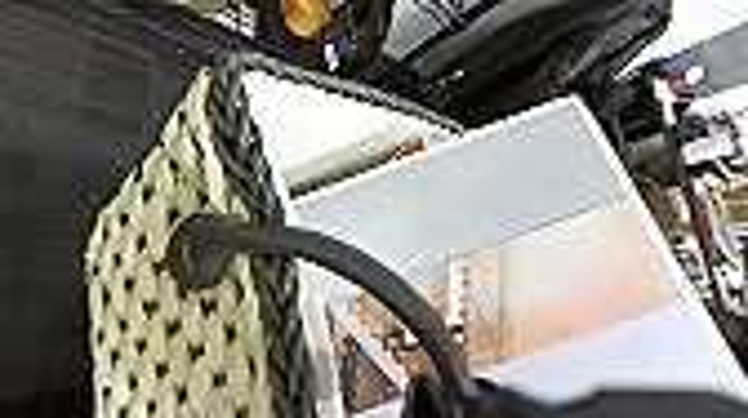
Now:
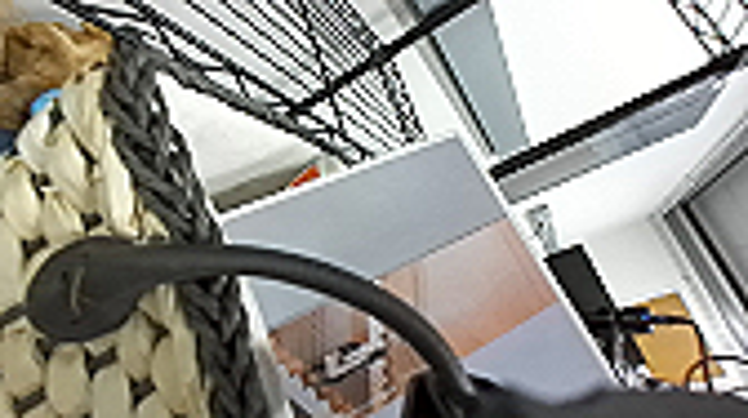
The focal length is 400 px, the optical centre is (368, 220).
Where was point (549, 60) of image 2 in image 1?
out of view
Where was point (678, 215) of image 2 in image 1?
out of view
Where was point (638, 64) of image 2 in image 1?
out of view
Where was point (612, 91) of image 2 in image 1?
out of view
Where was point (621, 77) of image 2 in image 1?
out of view
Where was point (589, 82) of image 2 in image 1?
out of view
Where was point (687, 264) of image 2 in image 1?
out of view
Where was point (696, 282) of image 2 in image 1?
out of view
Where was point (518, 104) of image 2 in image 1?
out of view
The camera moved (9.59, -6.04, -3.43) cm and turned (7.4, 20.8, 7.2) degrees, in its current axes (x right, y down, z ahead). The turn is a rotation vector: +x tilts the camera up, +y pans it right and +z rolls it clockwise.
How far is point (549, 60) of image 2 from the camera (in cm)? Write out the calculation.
In image 1: out of view, so can't triangulate
Estimated depth ≈ 101.9 cm
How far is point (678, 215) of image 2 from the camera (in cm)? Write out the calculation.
In image 1: out of view, so can't triangulate
Estimated depth ≈ 380.2 cm
